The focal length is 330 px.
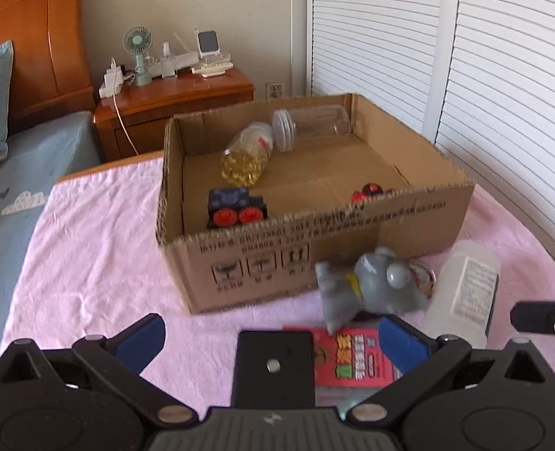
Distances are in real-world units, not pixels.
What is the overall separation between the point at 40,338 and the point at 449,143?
76.0cm

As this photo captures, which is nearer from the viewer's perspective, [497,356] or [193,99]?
[497,356]

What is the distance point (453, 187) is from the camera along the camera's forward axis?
232mm

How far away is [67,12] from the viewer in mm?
720

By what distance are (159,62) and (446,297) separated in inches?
43.58

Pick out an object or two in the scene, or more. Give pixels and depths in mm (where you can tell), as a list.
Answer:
- empty clear jar (312,125)
- grey plastic animal toy (369,291): 205 mm
- pink printed packet (358,362): 201 mm
- pink cloth-covered table (90,260): 291 mm
- open brown cardboard box (312,216): 211 mm

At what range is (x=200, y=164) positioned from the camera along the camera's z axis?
0.398m

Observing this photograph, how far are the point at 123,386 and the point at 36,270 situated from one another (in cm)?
30.6

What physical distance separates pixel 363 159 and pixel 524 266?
0.227 m

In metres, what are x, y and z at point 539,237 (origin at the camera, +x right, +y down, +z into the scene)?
(0.464, 0.015, 0.448)

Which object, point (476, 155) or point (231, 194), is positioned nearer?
point (231, 194)

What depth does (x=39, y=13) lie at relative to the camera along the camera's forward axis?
2.248 feet

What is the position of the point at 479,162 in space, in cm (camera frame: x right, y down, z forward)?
(40.0, -12.9, 56.0)

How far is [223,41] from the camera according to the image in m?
1.135

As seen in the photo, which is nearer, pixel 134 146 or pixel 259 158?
pixel 259 158

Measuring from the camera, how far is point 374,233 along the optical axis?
9.33 inches

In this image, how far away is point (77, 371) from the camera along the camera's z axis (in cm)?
7.7

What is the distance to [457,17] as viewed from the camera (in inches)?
18.98
